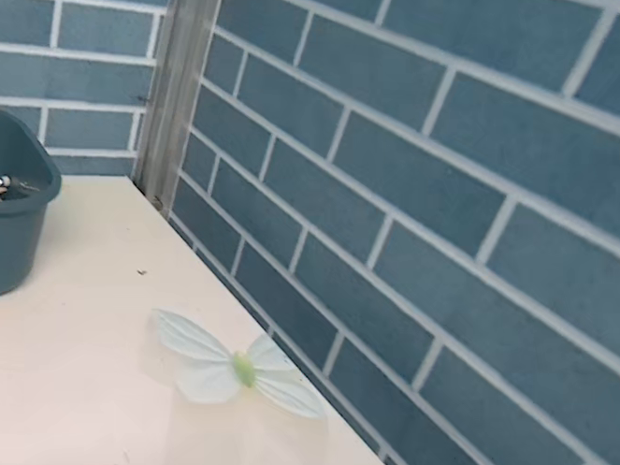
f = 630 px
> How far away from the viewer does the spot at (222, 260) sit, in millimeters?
The spot at (222, 260) sits about 554 millimeters away.
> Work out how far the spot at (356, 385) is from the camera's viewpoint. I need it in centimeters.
I'd say 44.7 centimeters.
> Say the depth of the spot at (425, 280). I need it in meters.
I'd say 0.412 meters.
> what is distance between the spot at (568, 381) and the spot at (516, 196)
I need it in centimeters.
Roughly 8.8 centimeters.
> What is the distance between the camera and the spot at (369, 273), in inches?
The spot at (369, 273) sits about 17.4 inches away.
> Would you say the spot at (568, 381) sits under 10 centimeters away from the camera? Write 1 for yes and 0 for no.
0
